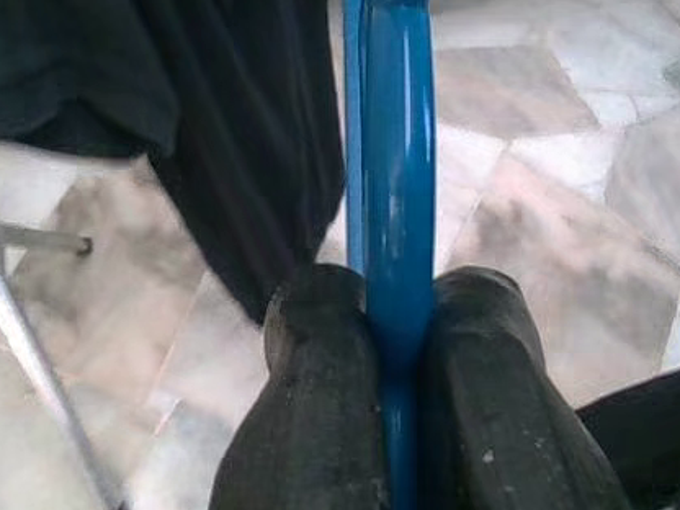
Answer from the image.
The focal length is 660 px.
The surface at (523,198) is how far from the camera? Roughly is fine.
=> 39 inches.
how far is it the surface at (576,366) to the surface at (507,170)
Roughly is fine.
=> 14 inches.
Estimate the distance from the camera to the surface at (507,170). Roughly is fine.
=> 41 inches.
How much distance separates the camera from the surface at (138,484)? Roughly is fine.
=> 30 inches.
